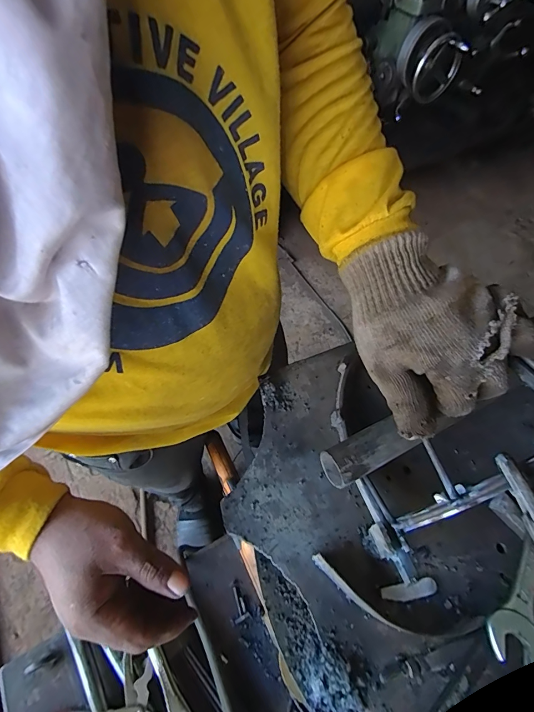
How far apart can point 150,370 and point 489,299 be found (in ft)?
0.797

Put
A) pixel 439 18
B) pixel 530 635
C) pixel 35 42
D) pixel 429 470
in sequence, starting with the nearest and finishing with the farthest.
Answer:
pixel 35 42 < pixel 530 635 < pixel 429 470 < pixel 439 18

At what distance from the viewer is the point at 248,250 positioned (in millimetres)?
243

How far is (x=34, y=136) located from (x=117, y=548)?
0.822 feet

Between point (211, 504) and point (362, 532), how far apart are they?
74.9 cm

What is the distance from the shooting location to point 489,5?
3.799 ft

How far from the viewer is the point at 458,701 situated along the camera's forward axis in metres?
0.242

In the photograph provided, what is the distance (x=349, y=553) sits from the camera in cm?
30.6

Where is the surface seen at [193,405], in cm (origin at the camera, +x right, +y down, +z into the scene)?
(-5.9, 4.0, 29.8)

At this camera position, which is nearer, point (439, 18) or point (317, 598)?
point (317, 598)

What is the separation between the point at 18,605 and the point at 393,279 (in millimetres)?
1201

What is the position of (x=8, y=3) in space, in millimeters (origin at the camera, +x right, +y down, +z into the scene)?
(-63, -86, 90)

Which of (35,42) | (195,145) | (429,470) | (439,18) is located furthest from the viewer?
(439,18)

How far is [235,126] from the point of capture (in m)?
0.192

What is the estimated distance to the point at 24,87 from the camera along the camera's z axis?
0.335 feet

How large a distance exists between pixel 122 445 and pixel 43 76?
12.83 inches

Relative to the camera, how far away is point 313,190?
0.273 meters

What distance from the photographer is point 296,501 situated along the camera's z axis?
0.322 metres

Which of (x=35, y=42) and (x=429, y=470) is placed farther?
(x=429, y=470)

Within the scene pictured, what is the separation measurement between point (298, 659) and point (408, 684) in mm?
79

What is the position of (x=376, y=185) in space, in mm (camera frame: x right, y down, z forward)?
(74, -116, 251)

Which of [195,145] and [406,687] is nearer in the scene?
[195,145]

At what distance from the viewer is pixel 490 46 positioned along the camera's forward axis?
1387 millimetres
